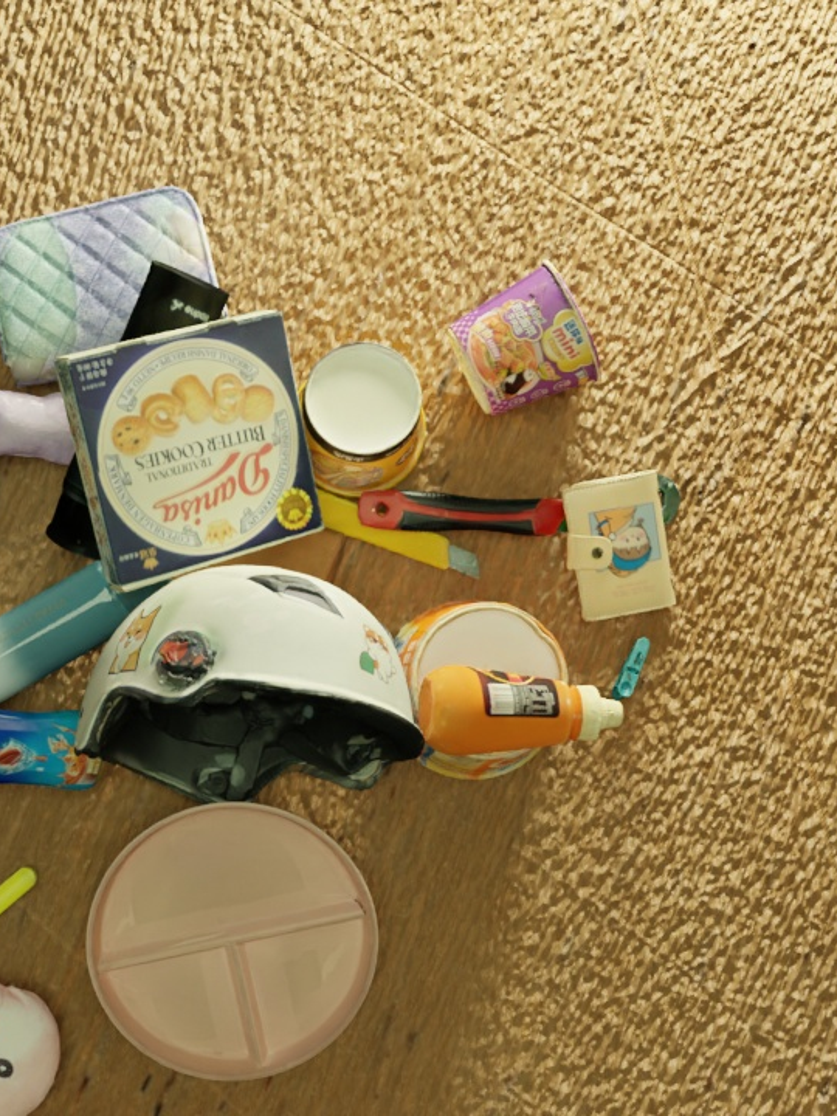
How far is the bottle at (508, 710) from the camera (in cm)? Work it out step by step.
Endpoints: (418, 710), (624, 710)
Actual size ≈ 15.2 cm
Size in the image = 624 − 418 = 206 px
Focal length ≈ 1420 px
Distance from the camera = focal length × actual size / size in the image = 1420 × 15.2 / 206 = 104.8 cm
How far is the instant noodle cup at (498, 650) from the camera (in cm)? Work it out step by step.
Endpoints: (480, 600), (480, 780)
Actual size ≈ 14.4 cm
Size in the image = 780 − 600 = 180 px
Distance from the camera = focal length × actual size / size in the image = 1420 × 14.4 / 180 = 113.6 cm
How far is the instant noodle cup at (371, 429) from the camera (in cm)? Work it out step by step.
Endpoints: (358, 341), (358, 496)
Actual size ≈ 12.7 cm
Size in the image = 496 − 341 = 155 px
Distance from the camera = focal length × actual size / size in the image = 1420 × 12.7 / 155 = 116.3 cm
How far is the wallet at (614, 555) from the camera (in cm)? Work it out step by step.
Endpoints: (621, 475), (621, 616)
Actual size ≈ 11.7 cm
Size in the image = 616 − 475 = 141 px
Distance from the camera = focal length × actual size / size in the image = 1420 × 11.7 / 141 = 117.8 cm
